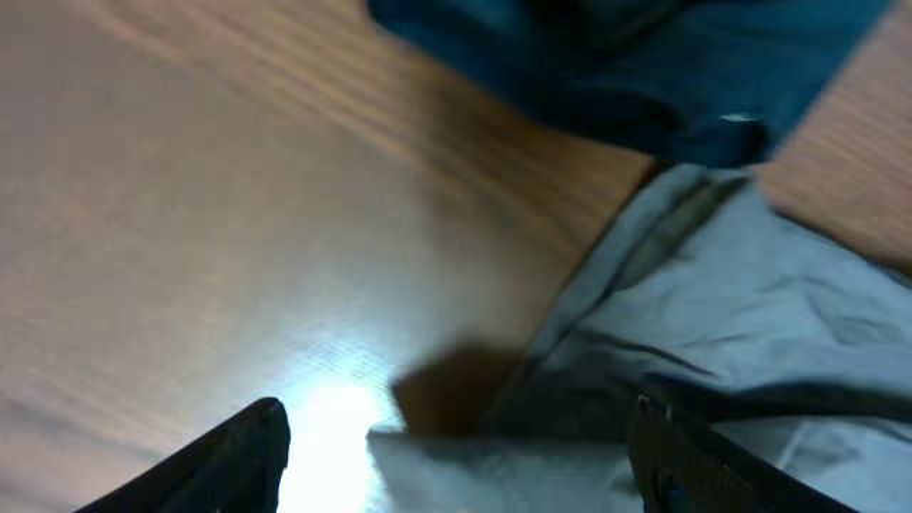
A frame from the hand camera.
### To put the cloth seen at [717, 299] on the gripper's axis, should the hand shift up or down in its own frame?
Down

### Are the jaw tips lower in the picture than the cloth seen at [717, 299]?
Yes

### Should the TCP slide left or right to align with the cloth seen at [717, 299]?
Right

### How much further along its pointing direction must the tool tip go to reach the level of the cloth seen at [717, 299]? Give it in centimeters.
Around 14.1cm

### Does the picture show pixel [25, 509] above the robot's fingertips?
No

